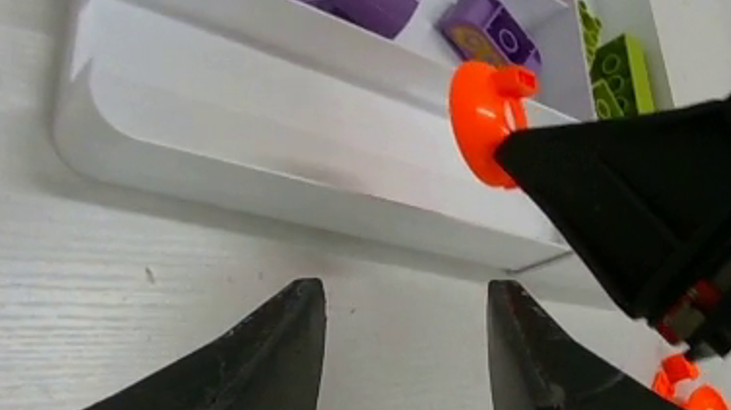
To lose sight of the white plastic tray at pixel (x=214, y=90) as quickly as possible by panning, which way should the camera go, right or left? right
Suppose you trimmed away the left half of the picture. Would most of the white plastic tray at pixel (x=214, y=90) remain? no
